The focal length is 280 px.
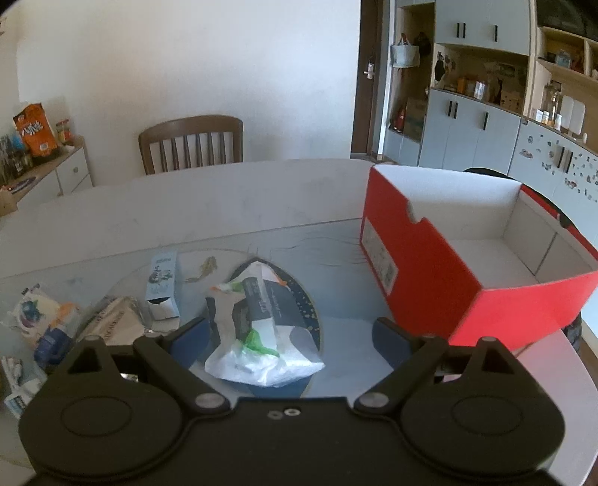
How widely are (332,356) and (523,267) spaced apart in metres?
0.352

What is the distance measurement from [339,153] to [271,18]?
772mm

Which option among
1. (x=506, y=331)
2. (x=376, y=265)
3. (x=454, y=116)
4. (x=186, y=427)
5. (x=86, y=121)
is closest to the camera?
(x=186, y=427)

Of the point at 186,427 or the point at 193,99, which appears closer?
the point at 186,427

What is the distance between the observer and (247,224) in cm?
39.8

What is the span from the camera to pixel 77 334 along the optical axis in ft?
0.616

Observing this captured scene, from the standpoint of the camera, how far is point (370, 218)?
1.044 ft

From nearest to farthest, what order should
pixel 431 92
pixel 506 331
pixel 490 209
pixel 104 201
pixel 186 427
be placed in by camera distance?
pixel 186 427, pixel 506 331, pixel 490 209, pixel 104 201, pixel 431 92

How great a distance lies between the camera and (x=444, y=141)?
2.029 m

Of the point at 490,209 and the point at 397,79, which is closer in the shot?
the point at 490,209

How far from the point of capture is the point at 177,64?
882 millimetres

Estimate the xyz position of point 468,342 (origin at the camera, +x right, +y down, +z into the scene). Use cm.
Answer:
(13.4, 6.6, 17.5)

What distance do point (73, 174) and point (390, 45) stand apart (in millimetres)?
3032

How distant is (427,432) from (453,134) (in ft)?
8.233

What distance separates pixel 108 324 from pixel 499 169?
7.351 ft

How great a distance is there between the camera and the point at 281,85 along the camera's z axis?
1071 millimetres

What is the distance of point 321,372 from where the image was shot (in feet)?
0.713

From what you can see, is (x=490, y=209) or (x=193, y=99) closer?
(x=490, y=209)

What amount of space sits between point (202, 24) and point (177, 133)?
19.66 inches

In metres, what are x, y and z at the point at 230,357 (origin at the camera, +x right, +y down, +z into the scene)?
(-0.044, 0.071, 0.182)

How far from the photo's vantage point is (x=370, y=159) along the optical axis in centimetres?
300.9

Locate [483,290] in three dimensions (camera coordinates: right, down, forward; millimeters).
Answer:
(114, 21, 139)

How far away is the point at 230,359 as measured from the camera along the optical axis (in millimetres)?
182
